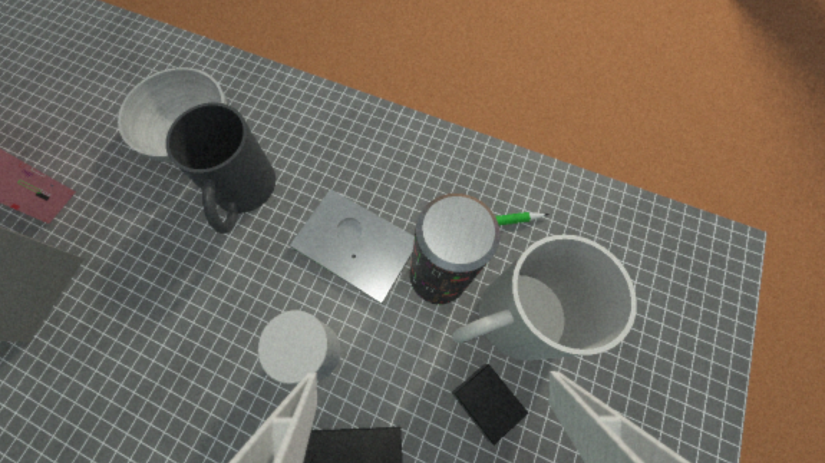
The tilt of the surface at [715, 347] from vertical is 90 deg.
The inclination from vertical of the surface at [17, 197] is 0 deg.
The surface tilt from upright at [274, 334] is 90 deg.
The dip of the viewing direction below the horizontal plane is 71 deg.
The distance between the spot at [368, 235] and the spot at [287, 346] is 13 cm.
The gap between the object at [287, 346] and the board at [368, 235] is 4 cm.
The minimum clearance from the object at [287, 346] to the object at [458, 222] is 8 cm.
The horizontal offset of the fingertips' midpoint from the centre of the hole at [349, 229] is 14 cm.
